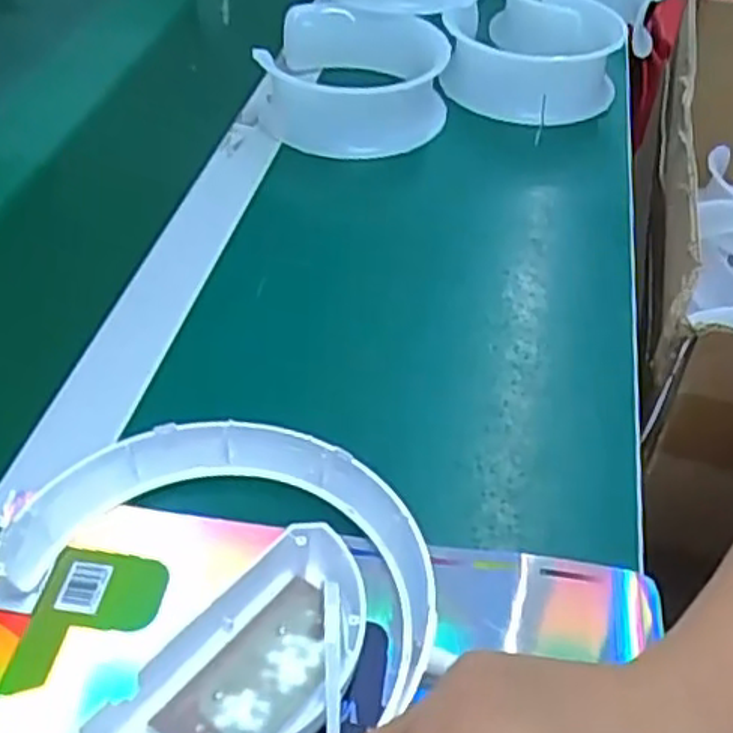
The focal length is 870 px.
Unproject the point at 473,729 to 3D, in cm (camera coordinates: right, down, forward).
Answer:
(2.8, 9.5, 22.5)

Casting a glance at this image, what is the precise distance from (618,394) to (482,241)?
0.15 m

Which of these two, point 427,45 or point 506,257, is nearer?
point 506,257

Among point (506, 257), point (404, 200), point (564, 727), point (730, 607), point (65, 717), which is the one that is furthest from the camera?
point (404, 200)

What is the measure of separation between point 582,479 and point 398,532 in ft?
0.36

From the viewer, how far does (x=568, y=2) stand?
2.344ft

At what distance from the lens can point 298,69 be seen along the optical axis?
0.72 m

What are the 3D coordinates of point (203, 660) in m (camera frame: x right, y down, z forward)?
(-0.062, 0.113, 0.337)

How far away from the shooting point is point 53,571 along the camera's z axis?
372 millimetres

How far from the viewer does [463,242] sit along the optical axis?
56.4 centimetres

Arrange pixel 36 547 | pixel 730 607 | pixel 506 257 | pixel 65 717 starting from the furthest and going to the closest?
1. pixel 506 257
2. pixel 36 547
3. pixel 65 717
4. pixel 730 607

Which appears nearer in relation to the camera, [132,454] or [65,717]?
[65,717]

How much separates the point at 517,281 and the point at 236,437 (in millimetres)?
213

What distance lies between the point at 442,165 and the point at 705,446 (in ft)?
0.89

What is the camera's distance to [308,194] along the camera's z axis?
0.61m

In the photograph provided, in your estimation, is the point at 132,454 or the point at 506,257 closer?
the point at 132,454

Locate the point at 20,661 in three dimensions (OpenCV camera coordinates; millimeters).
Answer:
(-134, 114, 342)

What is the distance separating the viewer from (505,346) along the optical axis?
1.567 feet

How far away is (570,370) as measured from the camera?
467 millimetres

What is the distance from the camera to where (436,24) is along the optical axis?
0.69 m

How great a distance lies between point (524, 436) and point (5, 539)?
0.24 m

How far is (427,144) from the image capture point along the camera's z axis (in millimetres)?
628

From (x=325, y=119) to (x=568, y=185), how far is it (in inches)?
7.05
